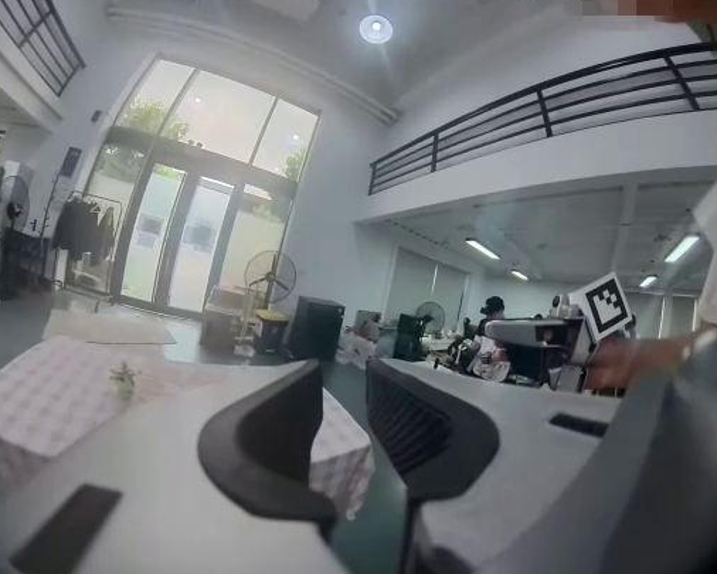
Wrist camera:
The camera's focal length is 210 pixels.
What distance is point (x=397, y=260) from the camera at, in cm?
approx. 460.4 cm
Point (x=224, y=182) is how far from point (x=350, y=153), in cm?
approx. 241.3 cm
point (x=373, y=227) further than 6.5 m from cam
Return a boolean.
false
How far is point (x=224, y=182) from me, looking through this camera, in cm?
approx. 277.3 cm
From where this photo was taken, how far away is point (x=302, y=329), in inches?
approx. 114.1 in
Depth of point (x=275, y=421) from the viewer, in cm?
approx. 7.4 cm
